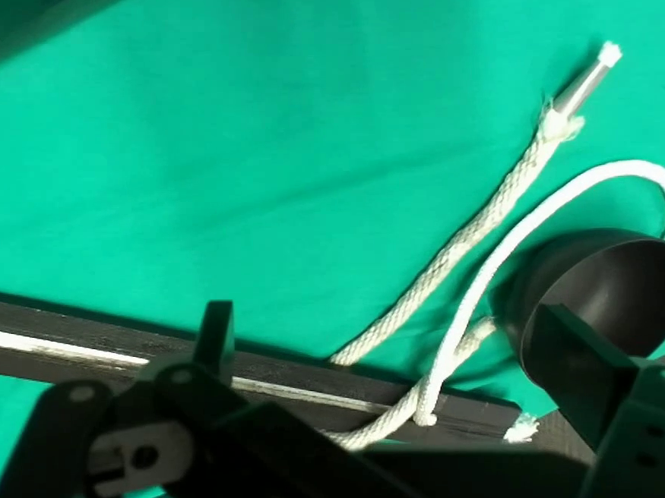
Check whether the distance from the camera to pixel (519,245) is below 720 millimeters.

yes

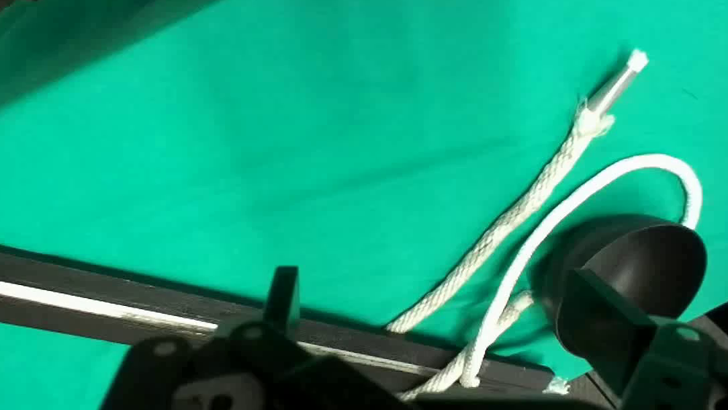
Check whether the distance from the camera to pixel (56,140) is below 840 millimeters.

yes

